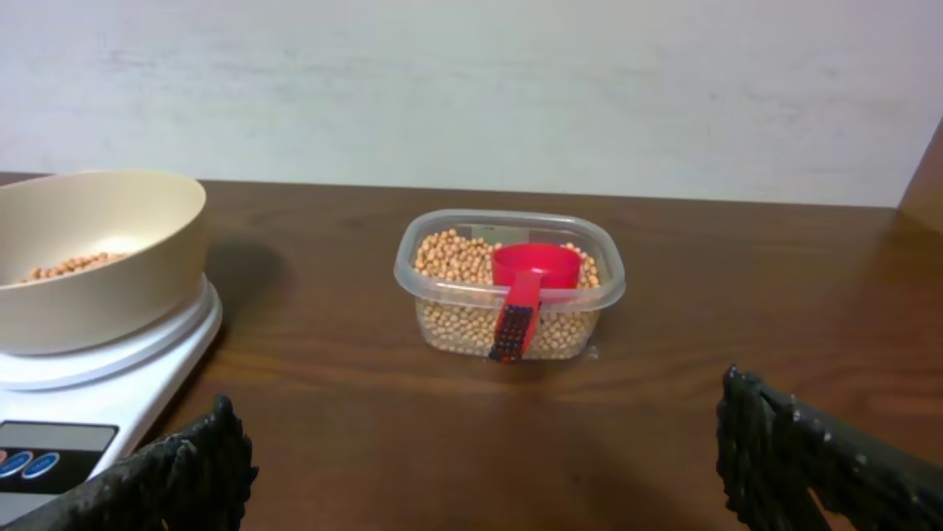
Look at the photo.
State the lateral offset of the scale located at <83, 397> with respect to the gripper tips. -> Left: 0.227 metres
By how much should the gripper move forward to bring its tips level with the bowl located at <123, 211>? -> 0.283 metres
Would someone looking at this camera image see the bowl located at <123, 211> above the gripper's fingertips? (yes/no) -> Yes
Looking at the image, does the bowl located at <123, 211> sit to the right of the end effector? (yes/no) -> No
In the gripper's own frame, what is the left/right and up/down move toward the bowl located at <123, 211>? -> Left: 0.273 metres and down: 0.047 metres
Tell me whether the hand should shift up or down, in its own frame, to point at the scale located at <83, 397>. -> Down
